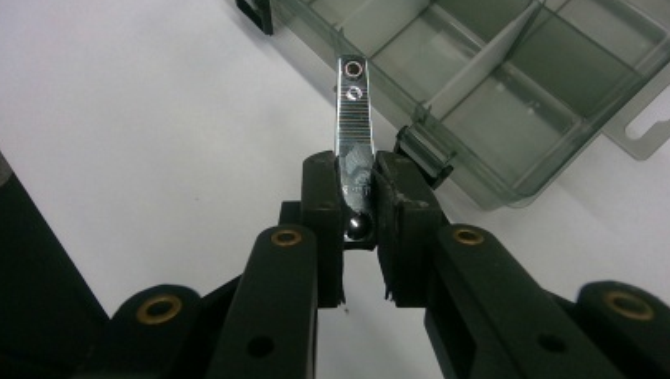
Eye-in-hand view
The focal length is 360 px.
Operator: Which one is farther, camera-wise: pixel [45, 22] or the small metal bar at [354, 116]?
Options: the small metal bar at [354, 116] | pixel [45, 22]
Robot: pixel [45, 22]
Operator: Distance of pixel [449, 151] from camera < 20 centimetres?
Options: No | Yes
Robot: Yes
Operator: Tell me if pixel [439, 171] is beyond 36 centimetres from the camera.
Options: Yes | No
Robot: No
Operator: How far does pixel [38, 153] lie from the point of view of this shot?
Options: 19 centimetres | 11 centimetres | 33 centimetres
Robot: 19 centimetres
